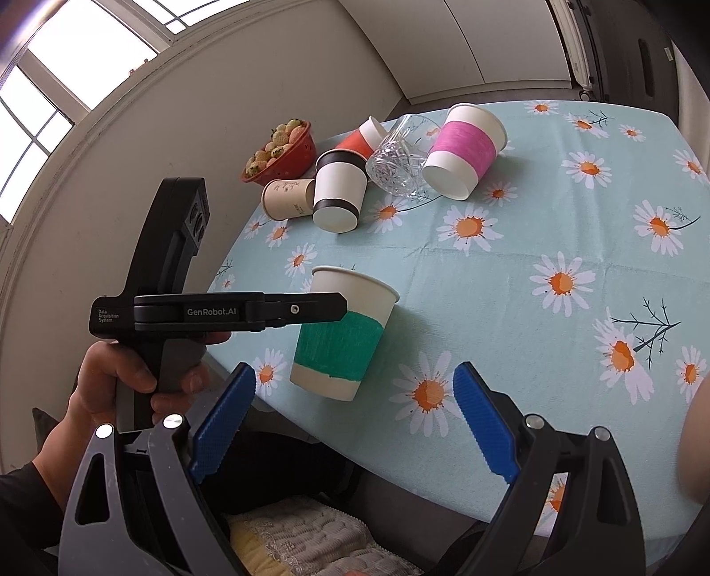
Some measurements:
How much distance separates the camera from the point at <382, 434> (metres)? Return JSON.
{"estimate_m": 0.188}
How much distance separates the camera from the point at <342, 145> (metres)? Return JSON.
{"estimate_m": 0.334}
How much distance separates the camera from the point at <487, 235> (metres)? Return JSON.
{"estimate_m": 0.221}
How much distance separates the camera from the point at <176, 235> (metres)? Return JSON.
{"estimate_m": 0.144}
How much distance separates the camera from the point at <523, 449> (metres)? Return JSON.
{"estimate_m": 0.060}
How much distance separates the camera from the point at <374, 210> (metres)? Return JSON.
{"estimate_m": 0.326}
